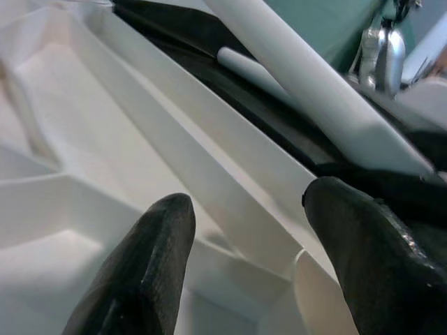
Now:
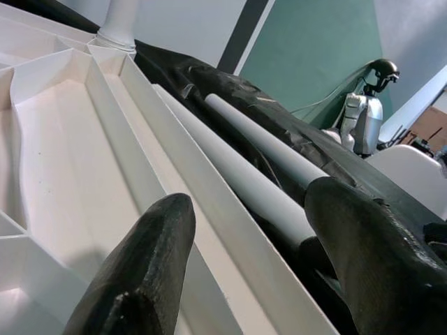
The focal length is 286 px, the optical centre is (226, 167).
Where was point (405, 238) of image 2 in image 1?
on the gripper
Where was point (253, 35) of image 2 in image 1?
out of view
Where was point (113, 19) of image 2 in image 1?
out of view
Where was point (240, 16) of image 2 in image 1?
out of view
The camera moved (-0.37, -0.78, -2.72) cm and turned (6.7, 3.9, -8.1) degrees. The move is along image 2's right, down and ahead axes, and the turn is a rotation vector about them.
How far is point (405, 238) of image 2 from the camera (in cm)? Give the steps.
Same point in image 1: it moves with the camera, so can't triangulate
Depth ≈ 6.5 cm
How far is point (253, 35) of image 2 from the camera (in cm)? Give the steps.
Same point in image 1: out of view, so can't triangulate
Depth ≈ 87.6 cm
